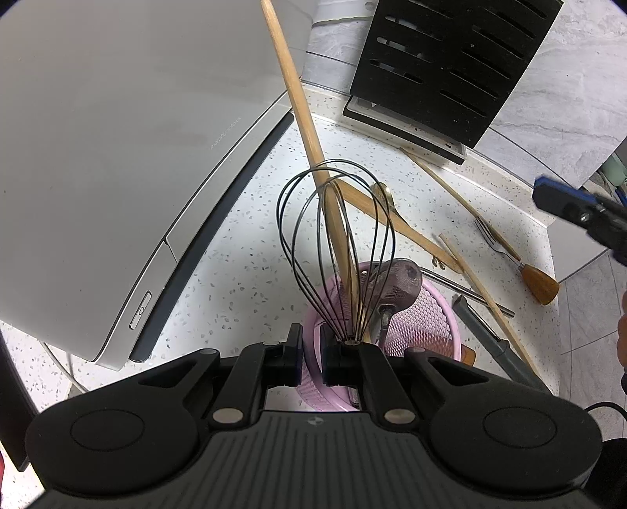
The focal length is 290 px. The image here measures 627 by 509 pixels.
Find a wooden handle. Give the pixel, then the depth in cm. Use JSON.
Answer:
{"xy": [540, 285], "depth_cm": 28.6}

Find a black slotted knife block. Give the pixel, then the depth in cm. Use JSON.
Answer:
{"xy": [443, 71], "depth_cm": 23.3}

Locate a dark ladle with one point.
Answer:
(396, 282)

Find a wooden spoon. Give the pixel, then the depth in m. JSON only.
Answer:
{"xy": [396, 223], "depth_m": 0.307}

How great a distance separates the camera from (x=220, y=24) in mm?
121

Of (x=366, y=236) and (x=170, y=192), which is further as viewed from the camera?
(x=366, y=236)

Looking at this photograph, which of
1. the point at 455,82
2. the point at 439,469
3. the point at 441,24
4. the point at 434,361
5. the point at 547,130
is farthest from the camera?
the point at 547,130

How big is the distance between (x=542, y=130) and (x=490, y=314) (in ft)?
0.845

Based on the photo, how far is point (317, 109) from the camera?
1.210 feet

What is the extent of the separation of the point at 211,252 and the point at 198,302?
1.91 inches

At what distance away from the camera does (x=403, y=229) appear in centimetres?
30.4

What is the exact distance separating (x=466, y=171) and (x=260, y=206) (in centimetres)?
29.5

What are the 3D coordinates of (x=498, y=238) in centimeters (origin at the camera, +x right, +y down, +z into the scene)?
(24.1, -2.9, 33.1)

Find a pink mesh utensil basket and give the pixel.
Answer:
[427,329]

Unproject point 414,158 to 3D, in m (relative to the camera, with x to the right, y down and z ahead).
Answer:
(0.136, -0.140, 0.370)

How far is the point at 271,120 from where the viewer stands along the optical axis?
29.5cm

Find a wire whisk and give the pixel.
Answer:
(333,243)

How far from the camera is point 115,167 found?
0.107 metres

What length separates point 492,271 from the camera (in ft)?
1.004

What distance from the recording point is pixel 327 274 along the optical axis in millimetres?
264

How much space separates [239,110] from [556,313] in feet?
1.479

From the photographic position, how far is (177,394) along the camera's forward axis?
0.063 meters

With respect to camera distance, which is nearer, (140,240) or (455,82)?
(140,240)
